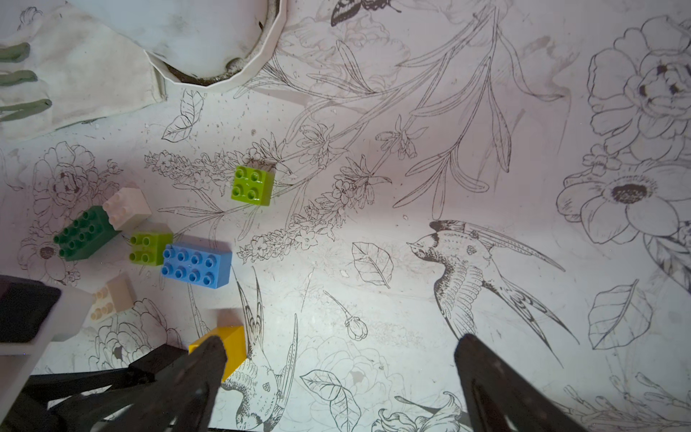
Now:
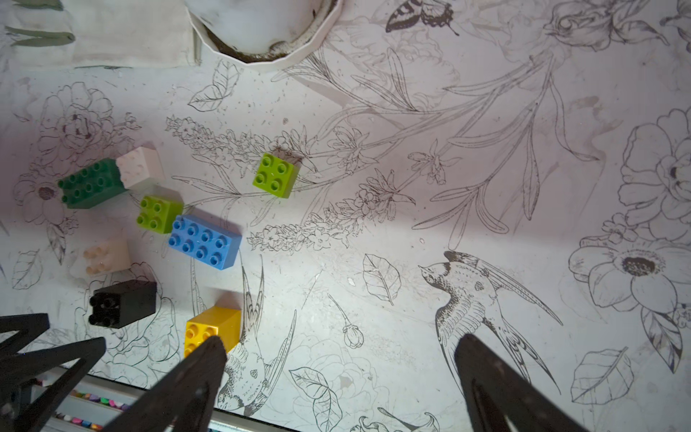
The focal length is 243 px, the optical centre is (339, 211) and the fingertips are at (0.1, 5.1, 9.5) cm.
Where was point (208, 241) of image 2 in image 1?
[198, 263]
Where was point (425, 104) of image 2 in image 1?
[382, 85]
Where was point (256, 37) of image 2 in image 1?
[210, 60]
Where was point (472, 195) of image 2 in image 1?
[445, 161]
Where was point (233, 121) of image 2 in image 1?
[205, 144]
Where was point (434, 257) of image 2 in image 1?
[420, 231]
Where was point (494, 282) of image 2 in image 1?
[485, 242]
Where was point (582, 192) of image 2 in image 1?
[554, 132]
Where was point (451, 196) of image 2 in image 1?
[425, 166]
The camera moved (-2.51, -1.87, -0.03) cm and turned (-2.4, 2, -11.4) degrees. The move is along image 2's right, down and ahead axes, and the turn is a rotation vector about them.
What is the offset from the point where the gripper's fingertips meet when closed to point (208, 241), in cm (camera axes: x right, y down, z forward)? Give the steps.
Same point in image 1: (198, 263)
Lens distortion: small
Without the rotation = (198, 263) rotated by (2.4, -2, 11.4) degrees = (181, 223)
Parallax in x = 181 - 208 = -27 px
Pixels from centre = 181 - 339 = -158 px
Depth = (focal length * move right - pixels from centre * move ahead) / parallax = (243 * (-2.51) - (-158) * (-0.03)) / (-27) = (-609.93 - 4.74) / (-27) = -614.67 / (-27) = 22.8 cm
Right of the camera: about -12.3 cm
Down from the camera: about 2.6 cm
Offset = (right, down, depth) - fingertips = (-12.3, 2.6, 22.8) - (0.1, 5.1, 9.5) = (-12.4, -2.5, 13.3) cm
Between the fingers? no
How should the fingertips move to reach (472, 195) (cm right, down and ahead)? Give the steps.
Same point in image 1: (445, 161)
Lens distortion: small
Without the rotation = (445, 161) rotated by (2.4, -2, 11.4) degrees = (445, 172)
Parallax in x = 445 - 472 = -27 px
Pixels from centre = 445 - 339 = 106 px
Depth = (focal length * move right - pixels from centre * move ahead) / parallax = (243 * (-2.51) - 106 * (-0.03)) / (-27) = (-609.93 - (-3.18)) / (-27) = -606.75 / (-27) = 22.5 cm
Right of the camera = (x - centre x) * depth / focal length = (472 - 339) * 22.5 / 243 = 12.3 cm
Down from the camera = (y - centre y) * depth / focal length = (195 - 211) * 22.5 / 243 = -1.5 cm
Offset = (right, down, depth) - fingertips = (12.3, -1.5, 22.5) - (0.1, 5.1, 9.5) = (12.2, -6.6, 13.0) cm
Between the fingers? no
